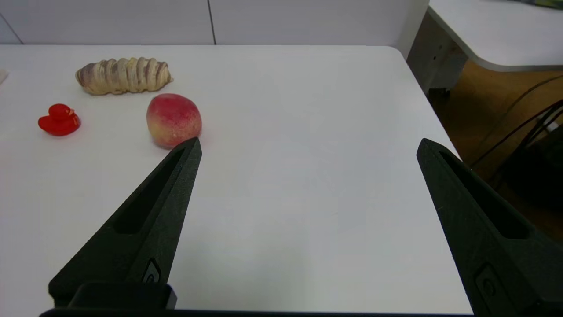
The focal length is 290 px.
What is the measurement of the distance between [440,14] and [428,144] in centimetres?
81.6

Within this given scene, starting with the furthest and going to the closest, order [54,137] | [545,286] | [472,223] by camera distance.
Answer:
[54,137], [472,223], [545,286]

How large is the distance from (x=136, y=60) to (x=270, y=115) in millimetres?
254

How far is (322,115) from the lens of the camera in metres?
0.485

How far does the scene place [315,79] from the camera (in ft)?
1.797

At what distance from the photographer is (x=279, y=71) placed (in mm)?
563

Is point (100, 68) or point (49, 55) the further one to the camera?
point (49, 55)

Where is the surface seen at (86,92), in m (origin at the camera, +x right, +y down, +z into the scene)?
(-0.351, -0.120, 0.503)

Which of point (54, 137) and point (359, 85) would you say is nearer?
point (54, 137)

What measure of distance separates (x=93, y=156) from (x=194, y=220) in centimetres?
19.4

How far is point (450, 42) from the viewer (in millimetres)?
879

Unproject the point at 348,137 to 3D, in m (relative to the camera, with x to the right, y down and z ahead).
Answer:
(0.103, -0.037, 0.453)

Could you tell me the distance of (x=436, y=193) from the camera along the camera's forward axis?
104 millimetres

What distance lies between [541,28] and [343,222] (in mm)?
791

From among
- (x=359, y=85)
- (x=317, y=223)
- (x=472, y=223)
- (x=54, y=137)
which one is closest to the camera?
(x=472, y=223)

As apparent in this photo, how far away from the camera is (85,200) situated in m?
0.367

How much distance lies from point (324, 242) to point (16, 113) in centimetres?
53.4

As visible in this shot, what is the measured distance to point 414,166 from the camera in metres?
0.419

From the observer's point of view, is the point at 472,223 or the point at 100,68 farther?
the point at 100,68

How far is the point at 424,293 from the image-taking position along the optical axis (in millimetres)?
307

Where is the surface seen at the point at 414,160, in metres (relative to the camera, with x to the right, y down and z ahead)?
(0.195, 0.001, 0.426)

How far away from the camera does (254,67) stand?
56.7 centimetres

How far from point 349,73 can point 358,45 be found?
118 millimetres
